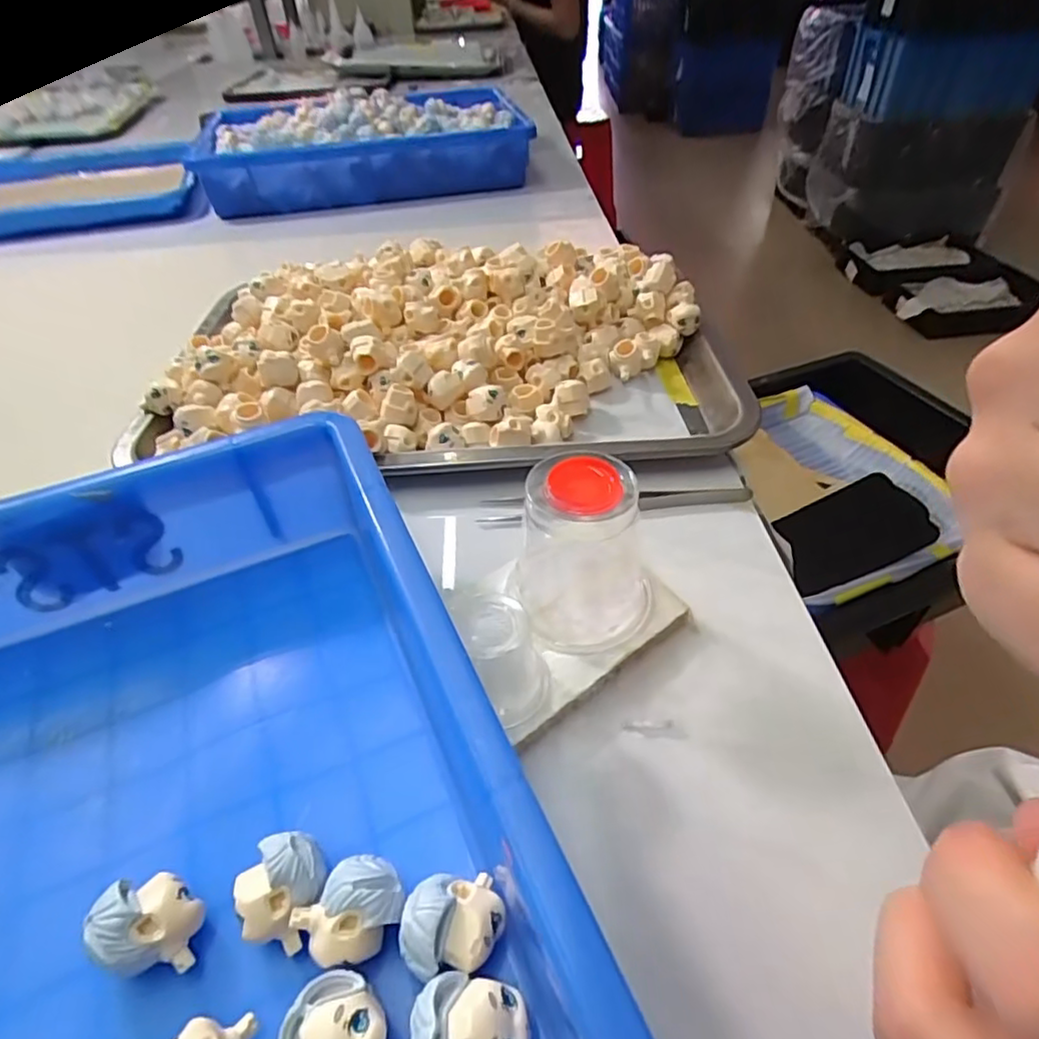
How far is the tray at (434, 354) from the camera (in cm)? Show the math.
Edges: (138, 407), (758, 403)
Real size: about 38.5 cm
Size in the image = sqrt((758 - 138)^2 + (407 - 403)^2) = 620 px
Focal length: about 620 px
Distance from the camera = focal length * real size / size in the image = 620 * 38.5 / 620 = 38.5 cm
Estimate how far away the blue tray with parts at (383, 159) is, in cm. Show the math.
Edges: (188, 165), (536, 134)
Real size: about 40.0 cm
Size in the image = sqrt((536 - 188)^2 + (165 - 134)^2) = 349 px
Distance from the camera = focal length * real size / size in the image = 620 * 40.0 / 349 = 71.1 cm
